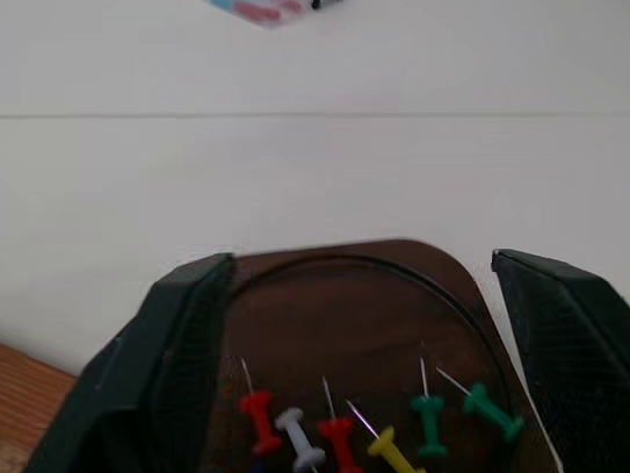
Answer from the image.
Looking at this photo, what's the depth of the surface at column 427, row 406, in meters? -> It's 0.133 meters away.
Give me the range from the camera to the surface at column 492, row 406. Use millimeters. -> Maybe 131 millimeters.
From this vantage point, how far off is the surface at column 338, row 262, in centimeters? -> Roughly 15.6 centimeters.
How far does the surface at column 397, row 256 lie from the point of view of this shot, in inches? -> Somewhere near 6.3 inches.
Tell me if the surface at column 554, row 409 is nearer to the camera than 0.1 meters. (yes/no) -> yes
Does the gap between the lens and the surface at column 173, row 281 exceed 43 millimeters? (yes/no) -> yes
